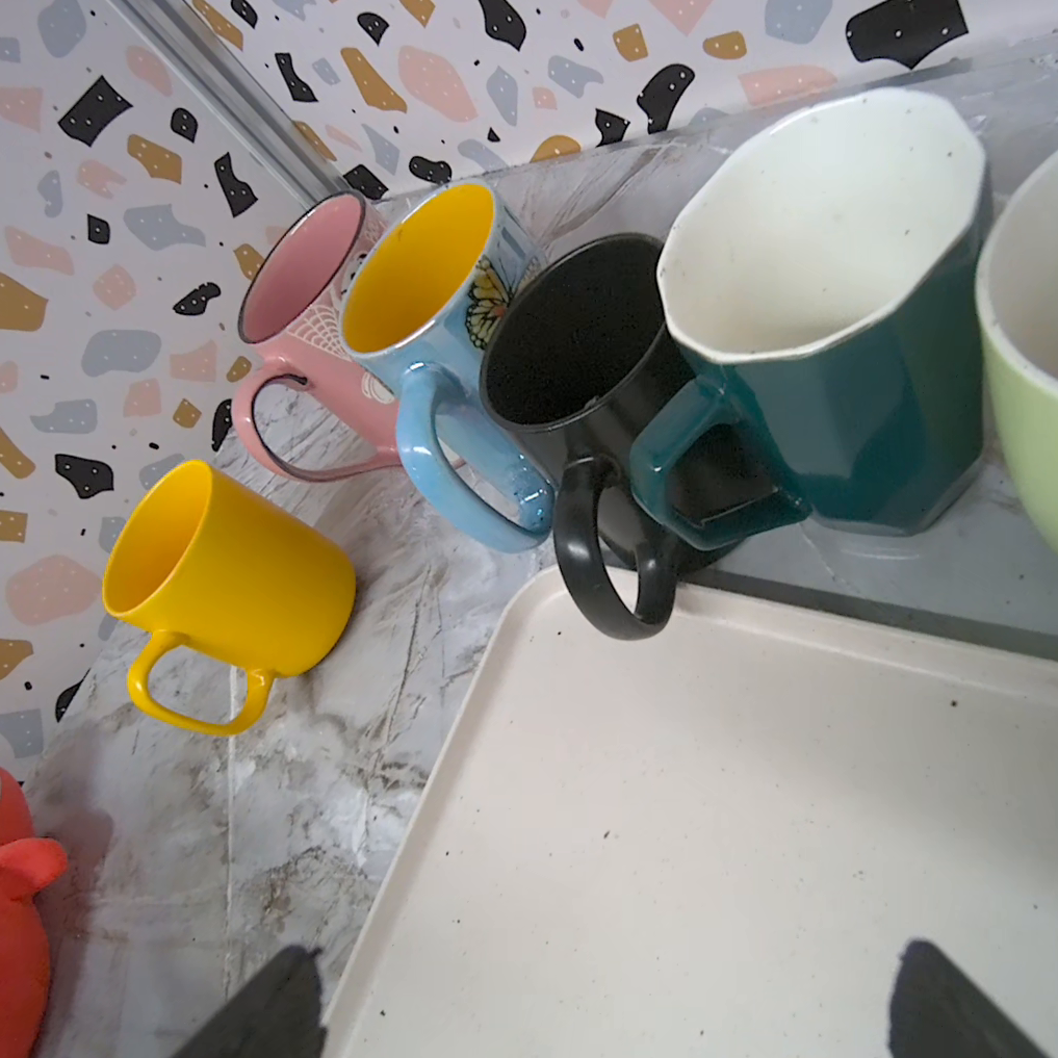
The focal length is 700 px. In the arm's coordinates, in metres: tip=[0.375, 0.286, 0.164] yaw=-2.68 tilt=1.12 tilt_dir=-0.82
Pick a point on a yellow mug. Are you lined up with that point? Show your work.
Yellow mug: pixel (223, 575)
Going straight down, the gripper lands at: (858, 1022)
Offset right in the image ≈ -0.243 m
Offset up in the image ≈ 0.176 m
Image right, in the arm's axes = (cos(yaw), sin(yaw)) = (cos(-2.68), sin(-2.68)) = (-0.895, -0.445)
Image up, in the arm's axes = (-sin(yaw), cos(yaw)) = (0.445, -0.895)
Move = offset right × image right + offset up × image up = -0.243 × (-0.895, -0.445) + 0.176 × (0.445, -0.895) = (0.296, -0.049) m
Goal = tip + move = (0.375, 0.286) + (0.296, -0.049) = (0.671, 0.237) m
Distance to move = √(0.296² + (-0.049)²) = 0.300 m
Lined up (within 0.02 m)? 0.300 ≥ 0.02, so no
